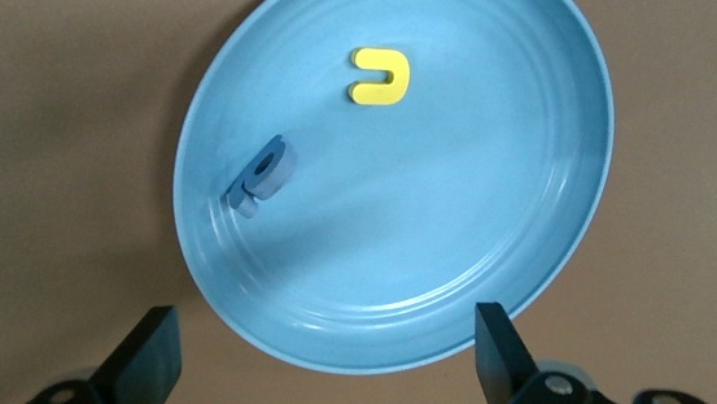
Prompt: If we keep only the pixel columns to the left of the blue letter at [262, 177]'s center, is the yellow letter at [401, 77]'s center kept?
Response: No

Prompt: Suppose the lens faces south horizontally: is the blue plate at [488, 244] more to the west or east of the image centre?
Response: West

